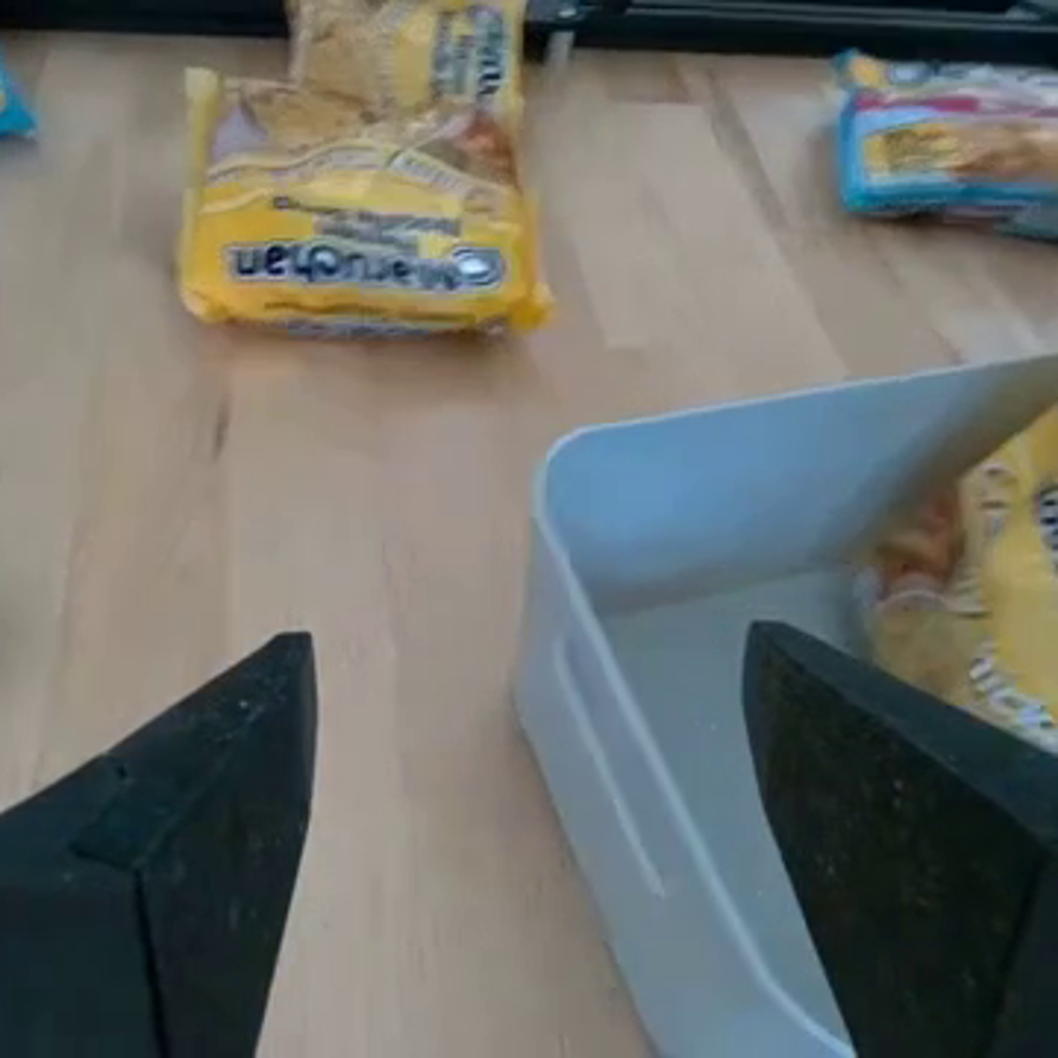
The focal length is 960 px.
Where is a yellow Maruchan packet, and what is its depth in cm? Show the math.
Pixel: (354, 210)
Endpoints: (185, 199), (534, 212)
Size in the image = sqrt((534 - 185)^2 + (212 - 199)^2) = 349 px
Physical size: about 12.9 cm
Distance = focal length * physical size / size in the image = 960 * 12.9 / 349 = 35.5 cm
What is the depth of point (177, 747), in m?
0.077
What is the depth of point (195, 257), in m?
0.335
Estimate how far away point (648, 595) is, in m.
0.283
